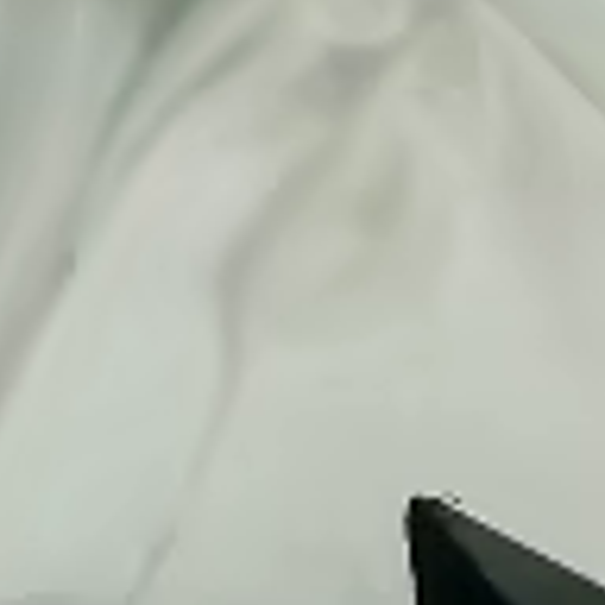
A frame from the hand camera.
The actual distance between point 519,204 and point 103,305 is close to 11.8 cm.
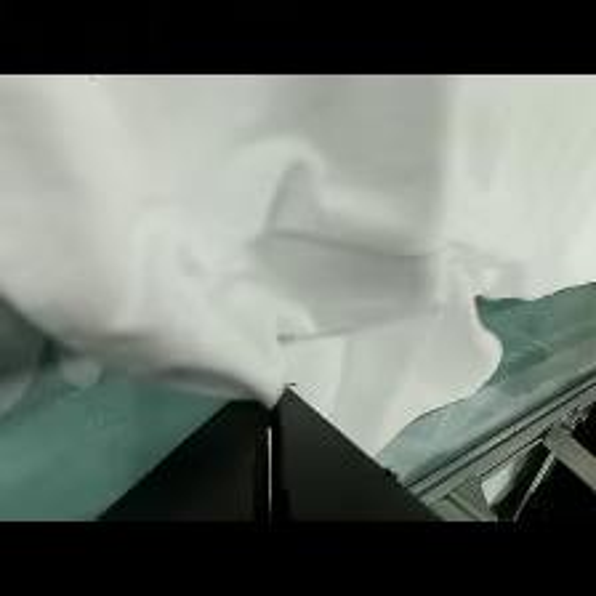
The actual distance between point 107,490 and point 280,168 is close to 10.5 cm.
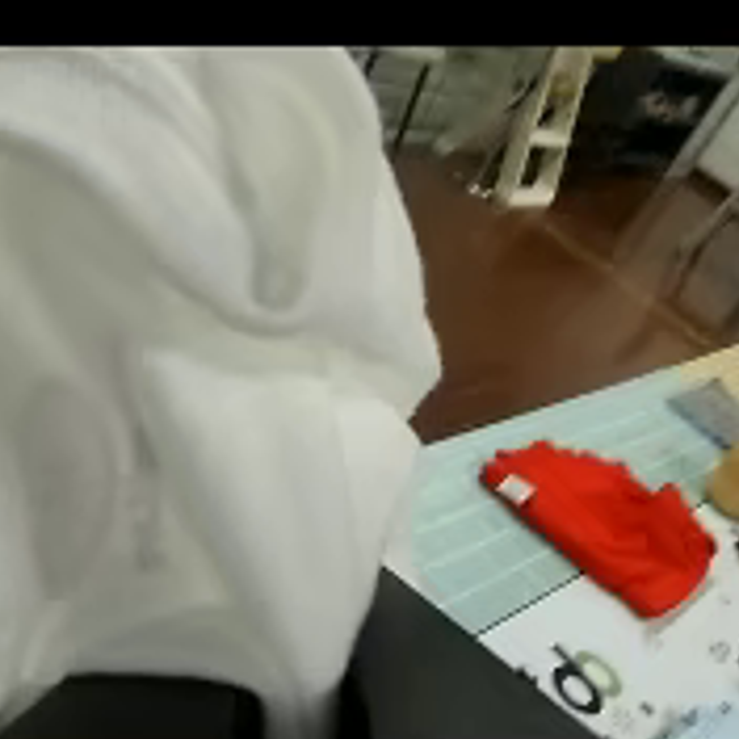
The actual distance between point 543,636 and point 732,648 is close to 30.1 cm.
